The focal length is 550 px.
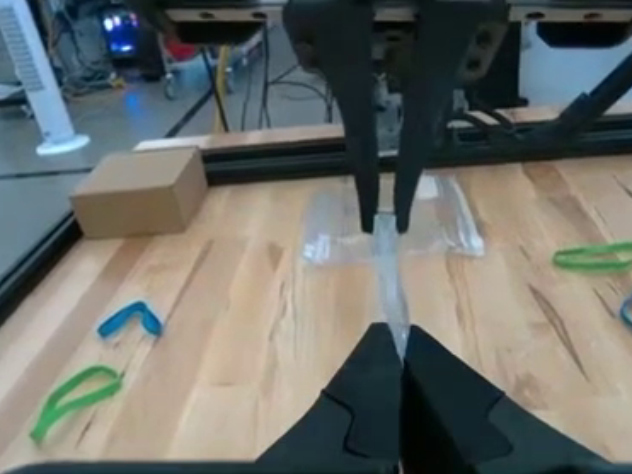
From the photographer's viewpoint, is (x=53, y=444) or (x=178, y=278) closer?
(x=53, y=444)

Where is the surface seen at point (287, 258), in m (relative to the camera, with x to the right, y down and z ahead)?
(-0.025, 0.019, 0.485)

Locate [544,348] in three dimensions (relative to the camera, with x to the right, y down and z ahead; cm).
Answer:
(14.7, 7.2, 34.5)

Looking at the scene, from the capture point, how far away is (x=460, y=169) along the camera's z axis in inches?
23.49

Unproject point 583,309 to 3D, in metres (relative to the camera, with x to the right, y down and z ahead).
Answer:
(0.186, 0.050, 0.371)

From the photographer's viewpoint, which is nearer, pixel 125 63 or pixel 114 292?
pixel 114 292

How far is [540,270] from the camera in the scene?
0.42m

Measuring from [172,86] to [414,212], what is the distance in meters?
3.61

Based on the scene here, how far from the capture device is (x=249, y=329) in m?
0.41

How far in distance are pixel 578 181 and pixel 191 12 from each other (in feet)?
1.48

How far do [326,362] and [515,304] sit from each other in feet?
0.47

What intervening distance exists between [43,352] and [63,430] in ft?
0.31

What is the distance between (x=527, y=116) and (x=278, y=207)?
339mm

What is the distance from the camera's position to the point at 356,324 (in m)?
0.39

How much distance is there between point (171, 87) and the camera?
3.81 m

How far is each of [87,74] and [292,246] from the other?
391.2cm

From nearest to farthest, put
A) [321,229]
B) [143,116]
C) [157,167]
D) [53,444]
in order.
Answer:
1. [53,444]
2. [321,229]
3. [157,167]
4. [143,116]

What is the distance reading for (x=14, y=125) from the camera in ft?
12.90

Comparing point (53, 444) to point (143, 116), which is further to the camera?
point (143, 116)

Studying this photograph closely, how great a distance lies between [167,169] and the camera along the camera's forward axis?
572 mm

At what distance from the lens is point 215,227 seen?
0.56 m

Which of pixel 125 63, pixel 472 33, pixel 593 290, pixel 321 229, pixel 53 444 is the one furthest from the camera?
pixel 125 63

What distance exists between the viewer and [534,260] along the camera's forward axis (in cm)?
43.0
